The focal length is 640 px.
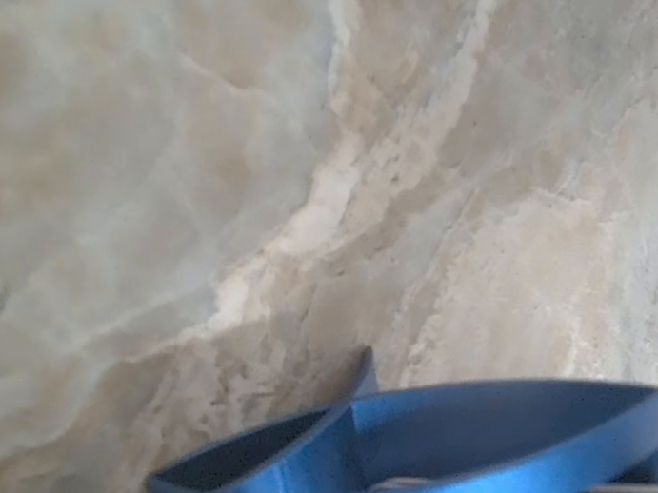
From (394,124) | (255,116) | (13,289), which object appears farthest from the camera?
(394,124)

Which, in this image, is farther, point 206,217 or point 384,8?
point 384,8

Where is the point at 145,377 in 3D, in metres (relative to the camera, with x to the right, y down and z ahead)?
(-0.022, 0.015, 0.075)

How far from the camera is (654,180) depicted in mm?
191

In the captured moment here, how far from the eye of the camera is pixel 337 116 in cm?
10.1

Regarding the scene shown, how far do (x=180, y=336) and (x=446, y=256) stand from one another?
0.058 m

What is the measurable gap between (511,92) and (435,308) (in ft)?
0.147

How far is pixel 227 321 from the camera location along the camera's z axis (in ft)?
0.277

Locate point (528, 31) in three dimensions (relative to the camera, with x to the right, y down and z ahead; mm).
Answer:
(39, -38, 140)

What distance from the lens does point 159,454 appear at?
0.248 feet

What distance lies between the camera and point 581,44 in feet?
0.514

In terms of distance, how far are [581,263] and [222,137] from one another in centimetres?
10.7

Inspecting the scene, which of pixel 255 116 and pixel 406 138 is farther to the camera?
pixel 406 138

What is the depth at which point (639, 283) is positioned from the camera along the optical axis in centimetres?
18.6

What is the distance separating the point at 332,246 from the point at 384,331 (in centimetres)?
1.8

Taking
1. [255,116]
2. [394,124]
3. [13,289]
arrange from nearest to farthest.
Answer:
1. [13,289]
2. [255,116]
3. [394,124]

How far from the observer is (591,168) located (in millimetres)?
163

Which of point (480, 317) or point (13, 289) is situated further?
point (480, 317)

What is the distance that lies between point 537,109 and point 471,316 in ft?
0.147

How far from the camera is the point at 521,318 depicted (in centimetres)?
14.0

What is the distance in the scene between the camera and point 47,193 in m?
0.069

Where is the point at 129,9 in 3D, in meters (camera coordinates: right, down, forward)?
(-0.022, -0.023, 0.077)
